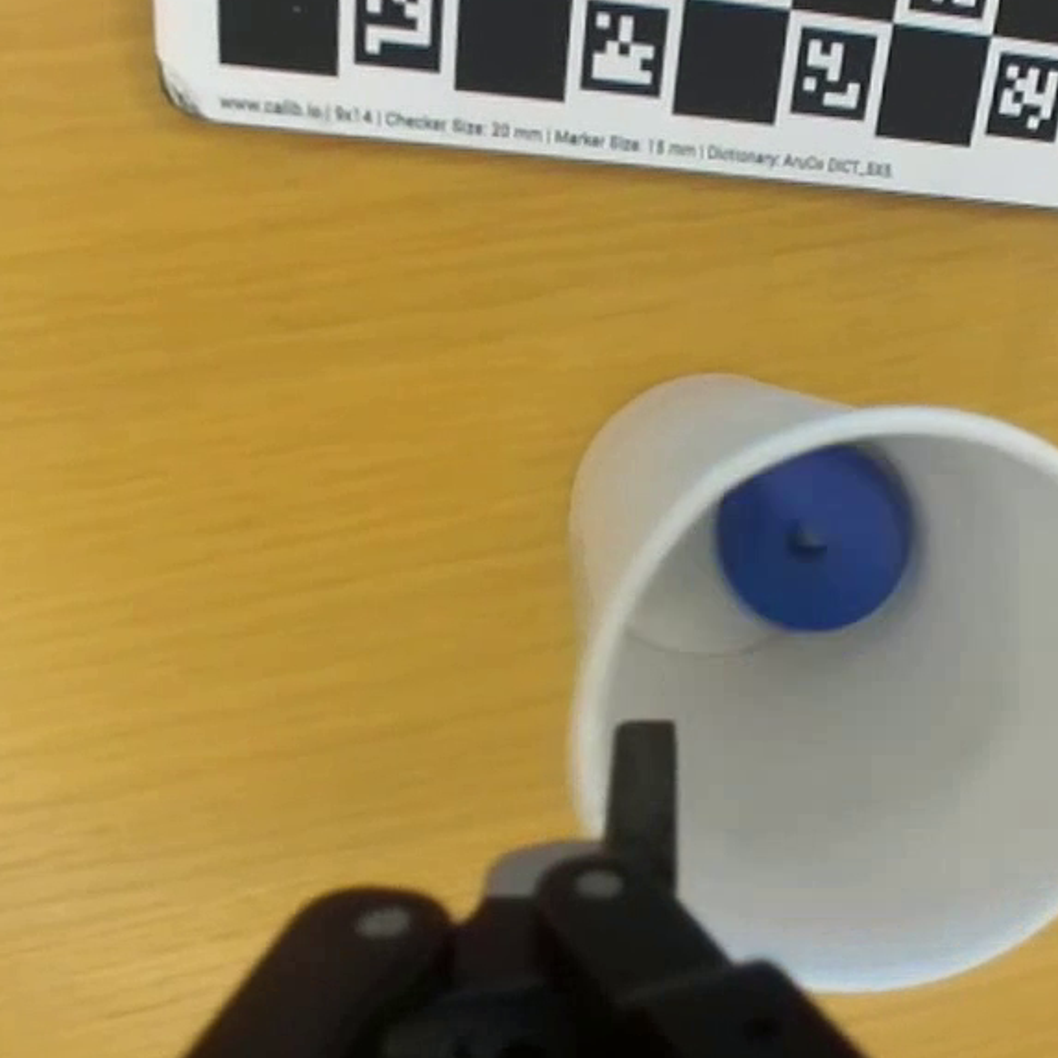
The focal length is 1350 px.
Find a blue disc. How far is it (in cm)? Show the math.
Position in the image: (817, 517)
Endpoints: (732, 586), (905, 499)
Size in the image = √((905 − 732)² + (586 − 499)²) = 194 px
Real size ≈ 3.9 cm
Depth = focal length × real size ÷ size in the image = 1350 × 3.9 ÷ 194 = 27.1 cm
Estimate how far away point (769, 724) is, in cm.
26.5
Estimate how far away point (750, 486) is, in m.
0.27
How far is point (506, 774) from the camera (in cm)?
30.0
